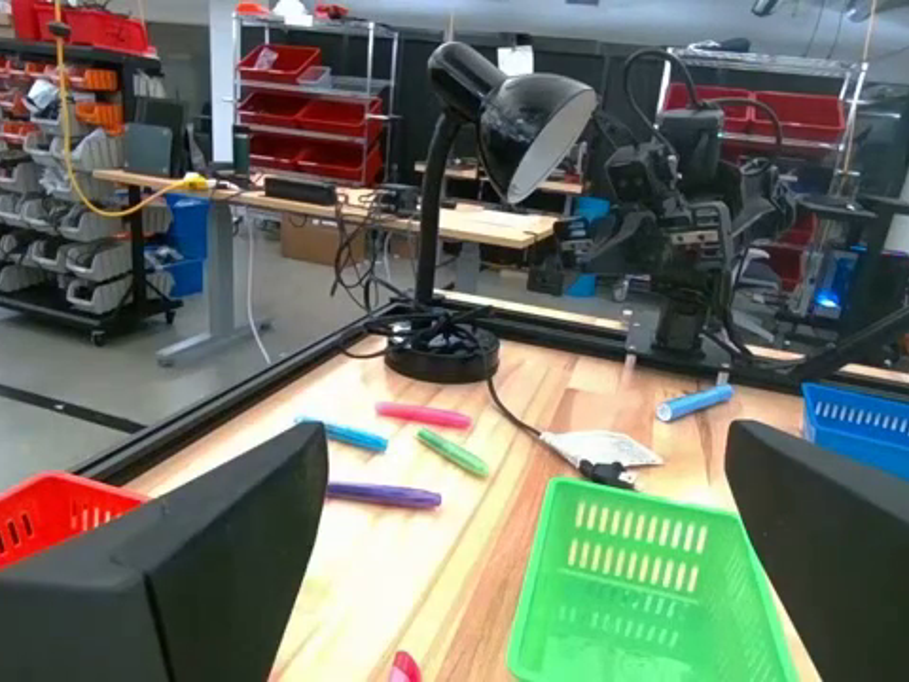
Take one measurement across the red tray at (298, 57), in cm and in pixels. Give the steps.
Real span ≈ 58.9 cm
Edges: (241, 60), (311, 65)
Span in the image = √((311 - 241)² + (65 - 60)²) = 70 px
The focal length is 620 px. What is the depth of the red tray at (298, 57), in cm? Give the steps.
Depth = focal length × real span / span in the image = 620 × 58.9 / 70 = 521.7 cm
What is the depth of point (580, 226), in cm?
63.1
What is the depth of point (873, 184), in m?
3.89
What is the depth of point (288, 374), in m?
0.59
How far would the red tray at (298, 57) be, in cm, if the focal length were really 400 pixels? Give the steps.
Depth = focal length × real span / span in the image = 400 × 58.9 / 70 = 336.6 cm
